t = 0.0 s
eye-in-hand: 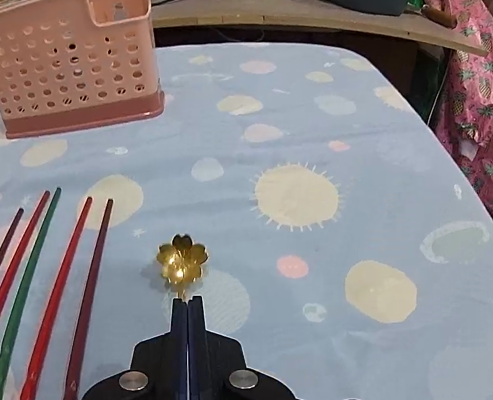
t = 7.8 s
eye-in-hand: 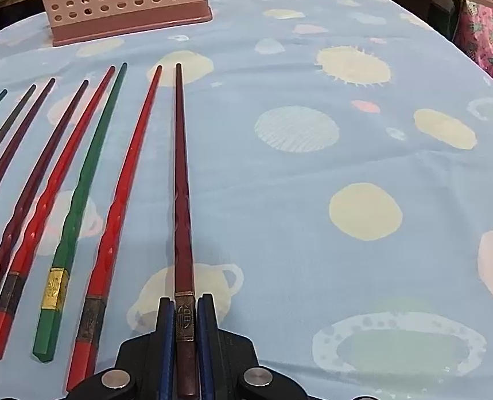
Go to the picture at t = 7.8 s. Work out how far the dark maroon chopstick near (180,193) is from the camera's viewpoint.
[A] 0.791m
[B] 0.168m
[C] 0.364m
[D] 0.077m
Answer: B
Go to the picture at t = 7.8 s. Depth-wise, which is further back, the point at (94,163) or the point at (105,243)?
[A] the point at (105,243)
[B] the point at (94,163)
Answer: B
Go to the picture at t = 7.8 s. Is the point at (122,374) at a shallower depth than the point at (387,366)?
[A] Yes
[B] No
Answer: A
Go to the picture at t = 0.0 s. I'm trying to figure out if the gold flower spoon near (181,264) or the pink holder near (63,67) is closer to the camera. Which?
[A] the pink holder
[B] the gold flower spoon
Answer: B
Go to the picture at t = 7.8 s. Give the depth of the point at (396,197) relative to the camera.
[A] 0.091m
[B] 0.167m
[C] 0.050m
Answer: B
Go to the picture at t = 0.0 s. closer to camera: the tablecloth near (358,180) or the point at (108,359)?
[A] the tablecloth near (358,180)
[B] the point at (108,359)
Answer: B
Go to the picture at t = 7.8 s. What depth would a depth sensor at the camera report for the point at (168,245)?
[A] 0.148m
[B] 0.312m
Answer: A
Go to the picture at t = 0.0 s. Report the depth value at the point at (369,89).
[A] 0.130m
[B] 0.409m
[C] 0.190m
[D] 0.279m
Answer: B
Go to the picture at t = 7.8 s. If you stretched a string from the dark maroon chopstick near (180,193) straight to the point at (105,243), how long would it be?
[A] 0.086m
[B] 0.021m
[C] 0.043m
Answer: C
